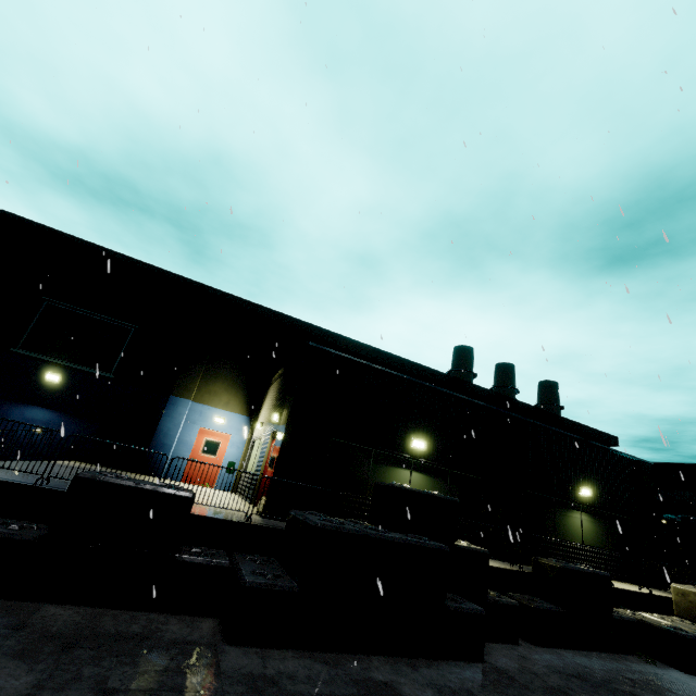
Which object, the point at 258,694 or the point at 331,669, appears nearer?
the point at 258,694

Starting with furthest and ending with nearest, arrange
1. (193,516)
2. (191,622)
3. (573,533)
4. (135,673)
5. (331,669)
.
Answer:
(573,533), (193,516), (191,622), (331,669), (135,673)

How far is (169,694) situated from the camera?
12.6 ft

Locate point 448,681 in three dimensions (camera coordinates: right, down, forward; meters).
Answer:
(1.61, 5.35, 5.59)

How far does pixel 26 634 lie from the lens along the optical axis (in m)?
4.38

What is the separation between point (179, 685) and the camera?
4.04m

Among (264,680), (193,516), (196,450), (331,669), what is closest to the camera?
(264,680)

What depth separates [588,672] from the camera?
289 inches

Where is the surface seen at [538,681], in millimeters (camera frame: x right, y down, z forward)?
(3479, 6076, 6344)

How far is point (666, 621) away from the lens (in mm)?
10461

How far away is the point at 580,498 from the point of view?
45.7 ft

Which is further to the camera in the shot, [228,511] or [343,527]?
[228,511]

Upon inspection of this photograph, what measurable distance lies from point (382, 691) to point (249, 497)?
8.72 meters

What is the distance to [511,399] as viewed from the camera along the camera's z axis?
78.5 ft

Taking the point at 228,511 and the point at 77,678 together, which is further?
the point at 228,511

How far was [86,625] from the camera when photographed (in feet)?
16.0

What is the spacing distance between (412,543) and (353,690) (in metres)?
2.52

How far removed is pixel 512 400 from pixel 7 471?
24895 mm

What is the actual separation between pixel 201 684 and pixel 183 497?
9.34 ft

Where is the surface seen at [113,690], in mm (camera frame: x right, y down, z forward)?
(-2512, 3666, 3730)

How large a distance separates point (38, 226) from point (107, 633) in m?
17.7

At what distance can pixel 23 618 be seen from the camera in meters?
4.72

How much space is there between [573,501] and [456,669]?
413 inches
